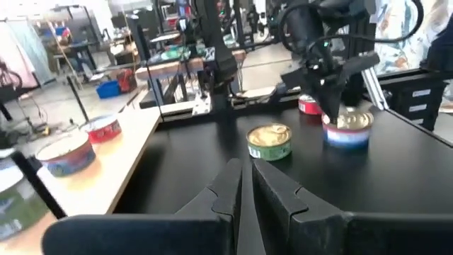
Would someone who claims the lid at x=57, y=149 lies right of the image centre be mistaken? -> yes
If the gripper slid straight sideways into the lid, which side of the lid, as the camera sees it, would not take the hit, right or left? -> left
